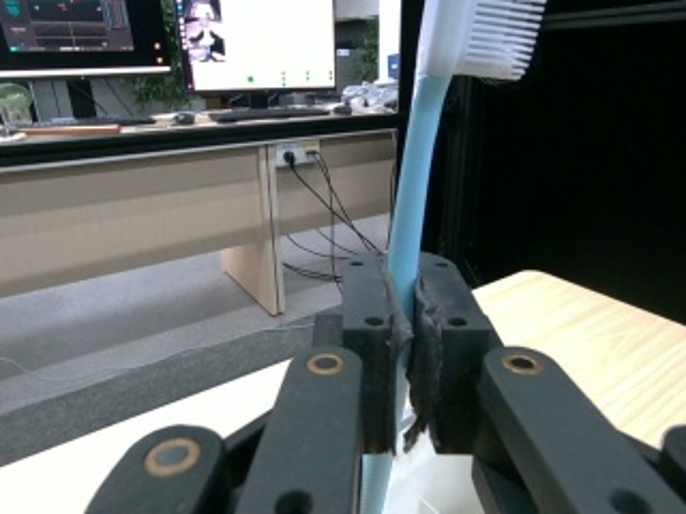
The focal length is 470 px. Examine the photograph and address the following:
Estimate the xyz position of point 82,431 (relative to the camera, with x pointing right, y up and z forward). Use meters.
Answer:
(-0.724, -0.487, 1.304)

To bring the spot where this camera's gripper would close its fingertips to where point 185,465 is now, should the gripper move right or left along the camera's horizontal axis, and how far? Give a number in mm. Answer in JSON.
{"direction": "left", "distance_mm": 32}

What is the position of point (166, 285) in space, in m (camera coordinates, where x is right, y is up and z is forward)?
(-0.794, -0.130, 2.106)

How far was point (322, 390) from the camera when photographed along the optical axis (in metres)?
0.066

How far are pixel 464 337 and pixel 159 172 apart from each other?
1.455 m

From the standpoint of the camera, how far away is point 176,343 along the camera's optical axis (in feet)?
5.526

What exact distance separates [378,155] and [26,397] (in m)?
1.407

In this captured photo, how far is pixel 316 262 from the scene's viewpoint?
2.187 m

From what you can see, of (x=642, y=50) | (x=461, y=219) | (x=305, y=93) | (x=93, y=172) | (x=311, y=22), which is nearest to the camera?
(x=642, y=50)

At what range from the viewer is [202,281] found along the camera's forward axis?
2142 millimetres

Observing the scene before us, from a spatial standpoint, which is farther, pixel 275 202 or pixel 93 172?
pixel 275 202

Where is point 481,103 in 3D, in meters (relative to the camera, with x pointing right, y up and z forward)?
(0.399, 0.442, 1.324)

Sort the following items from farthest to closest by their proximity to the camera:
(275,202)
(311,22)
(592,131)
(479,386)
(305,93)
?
(305,93) → (311,22) → (275,202) → (592,131) → (479,386)

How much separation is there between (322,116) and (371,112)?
0.165 m

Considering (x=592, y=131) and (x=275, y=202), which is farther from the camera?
(x=275, y=202)

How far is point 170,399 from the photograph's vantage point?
1413mm

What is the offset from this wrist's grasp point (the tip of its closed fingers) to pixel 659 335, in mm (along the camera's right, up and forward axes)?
(335, -80, 387)

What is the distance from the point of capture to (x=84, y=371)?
1.543 metres

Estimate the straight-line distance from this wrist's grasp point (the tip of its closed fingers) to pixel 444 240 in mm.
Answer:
1438

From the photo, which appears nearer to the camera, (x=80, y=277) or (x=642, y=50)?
(x=642, y=50)

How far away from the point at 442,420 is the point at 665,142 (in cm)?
112.3

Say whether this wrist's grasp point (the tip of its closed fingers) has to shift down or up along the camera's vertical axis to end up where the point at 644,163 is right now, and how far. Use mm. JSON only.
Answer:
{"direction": "up", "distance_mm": 211}

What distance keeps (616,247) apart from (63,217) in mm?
1455

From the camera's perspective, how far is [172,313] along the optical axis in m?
1.877

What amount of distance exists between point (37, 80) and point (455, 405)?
6.639 ft

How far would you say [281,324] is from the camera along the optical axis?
1794 millimetres

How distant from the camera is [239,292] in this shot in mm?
2030
